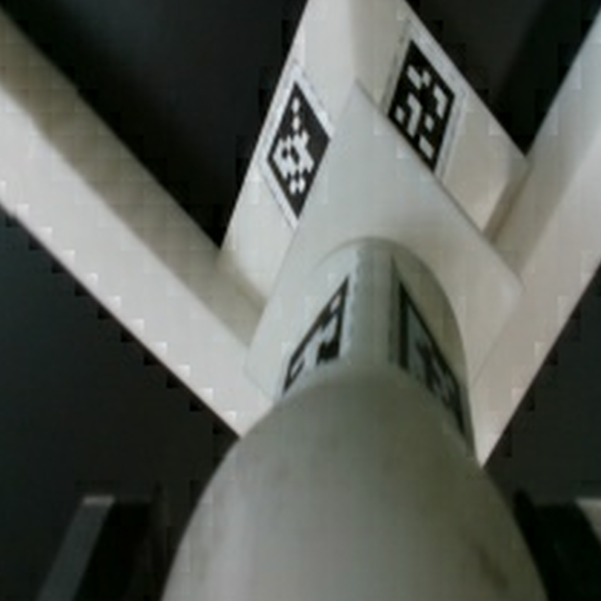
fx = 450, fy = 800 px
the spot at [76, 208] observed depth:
15.9 cm
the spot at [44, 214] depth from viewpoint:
16.0 cm
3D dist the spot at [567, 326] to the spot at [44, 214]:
20.6 cm
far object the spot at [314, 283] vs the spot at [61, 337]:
the spot at [61, 337]
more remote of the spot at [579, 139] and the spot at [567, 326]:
the spot at [567, 326]
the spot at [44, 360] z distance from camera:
21.2 cm
